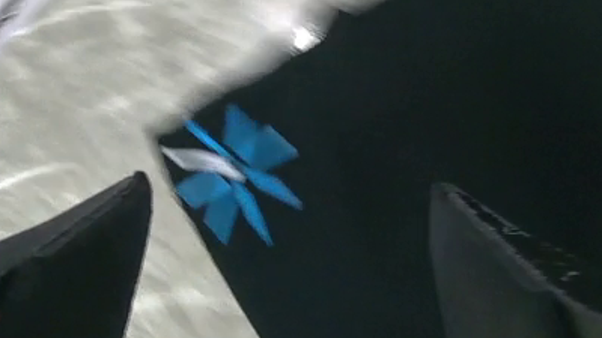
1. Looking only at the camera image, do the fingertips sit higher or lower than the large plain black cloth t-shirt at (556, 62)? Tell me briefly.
The fingertips are lower in the camera image.
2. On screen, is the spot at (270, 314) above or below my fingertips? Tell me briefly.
The spot at (270, 314) appears below the fingertips in the photo.
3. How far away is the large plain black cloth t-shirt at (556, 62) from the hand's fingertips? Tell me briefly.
I estimate 0.118 m.
